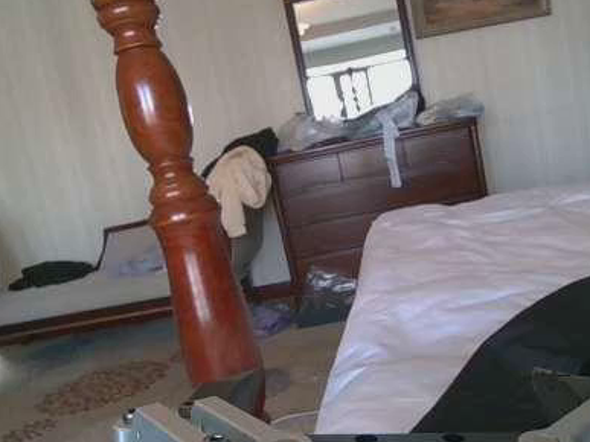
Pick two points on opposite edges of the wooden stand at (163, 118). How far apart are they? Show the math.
Physical span ~ 7.3 cm
Edge pixels: (126, 128), (187, 112)
Span in pixels = sqrt((187 - 126)**2 + (128 - 112)**2) = 63 px
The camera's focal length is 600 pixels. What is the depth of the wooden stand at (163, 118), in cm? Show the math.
Distance = focal length * physical span / span in pixels = 600 * 7.3 / 63 = 69.5 cm
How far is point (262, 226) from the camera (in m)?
3.741
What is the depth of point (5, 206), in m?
3.916
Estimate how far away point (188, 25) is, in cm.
367.7
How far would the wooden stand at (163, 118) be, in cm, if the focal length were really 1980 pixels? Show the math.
Distance = focal length * physical span / span in pixels = 1980 * 7.3 / 63 = 229.4 cm
